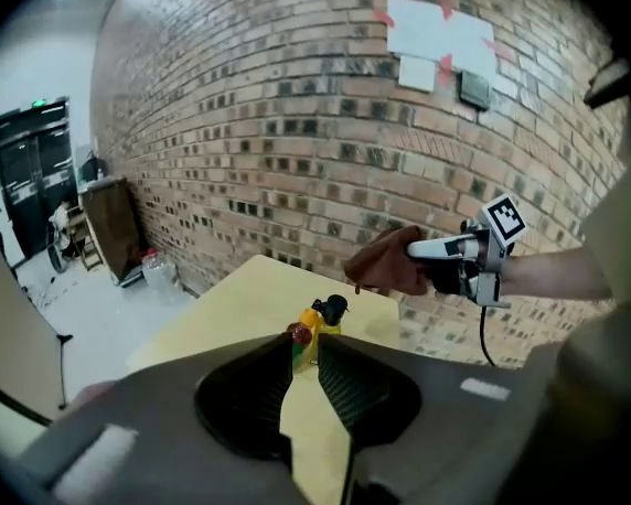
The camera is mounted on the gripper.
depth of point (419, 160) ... 372 millimeters
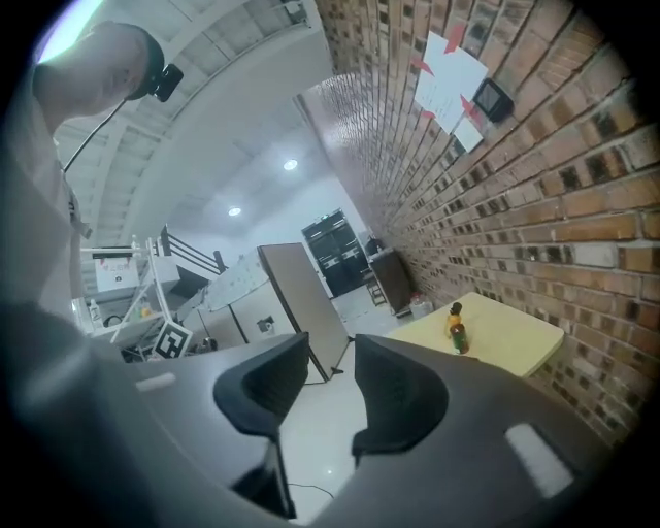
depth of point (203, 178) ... 4064 millimeters
